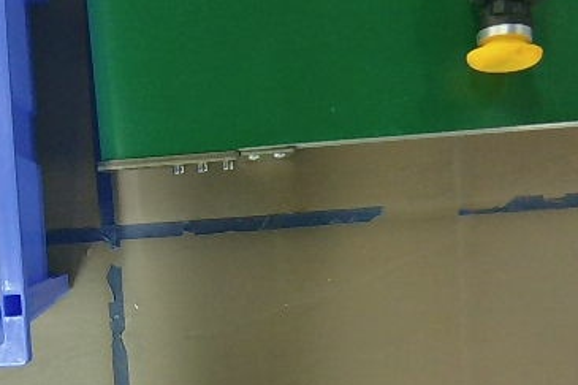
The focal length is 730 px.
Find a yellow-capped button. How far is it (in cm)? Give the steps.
Position in the image: (505, 53)
Edge pixels: (469, 53), (542, 53)
Span in the image = 542 - 469 = 73 px
Real span ≈ 3.9 cm
Distance from the camera = focal length × real span / span in the image = 730 × 3.9 / 73 = 39.0 cm
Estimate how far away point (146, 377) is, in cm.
49.6
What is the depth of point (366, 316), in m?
0.500
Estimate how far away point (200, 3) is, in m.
0.415
